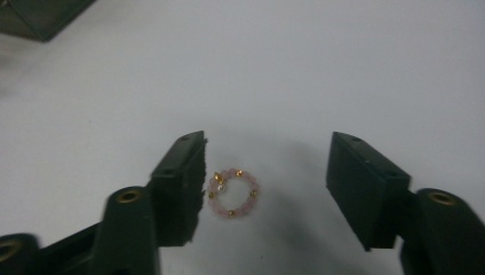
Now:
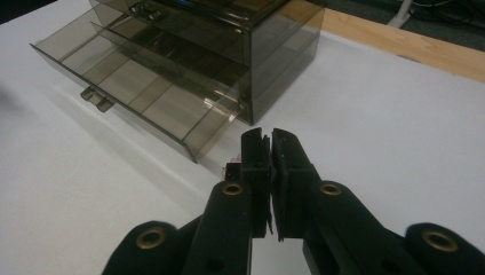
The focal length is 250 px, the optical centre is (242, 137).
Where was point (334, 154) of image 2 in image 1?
[134, 46]
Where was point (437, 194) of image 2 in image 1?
[232, 54]
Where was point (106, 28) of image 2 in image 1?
out of view
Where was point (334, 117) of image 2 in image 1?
[141, 15]
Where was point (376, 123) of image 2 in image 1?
[184, 11]
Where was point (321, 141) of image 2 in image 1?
[123, 39]
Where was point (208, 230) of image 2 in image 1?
on the gripper
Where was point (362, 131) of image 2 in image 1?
[167, 20]
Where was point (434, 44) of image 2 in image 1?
out of view
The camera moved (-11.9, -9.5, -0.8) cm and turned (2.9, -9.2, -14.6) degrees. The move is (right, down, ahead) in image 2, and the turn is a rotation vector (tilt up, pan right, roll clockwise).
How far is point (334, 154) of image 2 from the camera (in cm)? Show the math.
In image 1: (134, 46)
Lens distortion: small
Corrected for the turn = (134, 46) rotated by (-2.9, 9.2, 14.6) degrees = (203, 46)
Parallax in x = 203 − 334 = -131 px
Pixels from centre = 203 − 242 = -39 px
Depth = (focal length × move right − pixels from centre × move ahead) ÷ parallax = (250 × (-11.9) − (-39) × (-0.8)) ÷ (-131) = (-2975 − 31.2) ÷ (-131) = -3006.2 ÷ (-131) = 22.9 cm
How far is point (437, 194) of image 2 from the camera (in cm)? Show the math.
In image 1: (232, 54)
Lens distortion: small
Corrected for the turn = (232, 54) rotated by (-2.9, 9.2, 14.6) degrees = (291, 72)
Parallax in x = 291 − 437 = -146 px
Pixels from centre = 291 − 242 = 49 px
Depth = (focal length × move right − pixels from centre × move ahead) ÷ parallax = (250 × (-11.9) − 49 × (-0.8)) ÷ (-146) = (-2975 − (-39.2)) ÷ (-146) = -2935.8 ÷ (-146) = 20.1 cm
